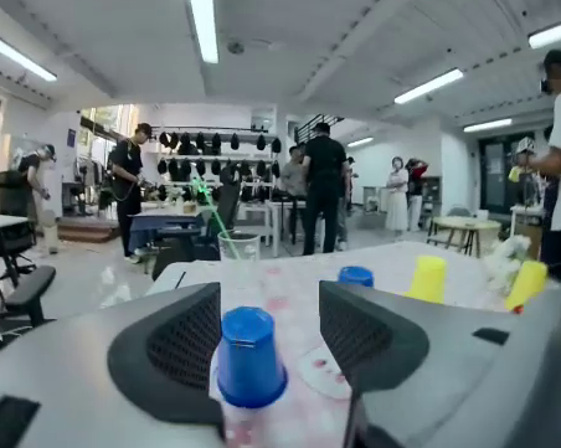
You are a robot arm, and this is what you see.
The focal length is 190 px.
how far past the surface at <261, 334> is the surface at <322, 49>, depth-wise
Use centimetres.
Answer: Something like 172 centimeters.
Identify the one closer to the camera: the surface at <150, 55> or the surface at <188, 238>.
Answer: It's the surface at <188, 238>.
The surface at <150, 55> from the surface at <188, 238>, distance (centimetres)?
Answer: roughly 280 centimeters
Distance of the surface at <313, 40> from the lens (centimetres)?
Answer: The camera is 170 centimeters from the surface at <313, 40>.
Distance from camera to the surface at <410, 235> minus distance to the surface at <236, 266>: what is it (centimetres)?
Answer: It's 319 centimeters deeper.
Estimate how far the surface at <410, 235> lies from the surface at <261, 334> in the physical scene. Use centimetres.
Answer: approx 433 centimeters
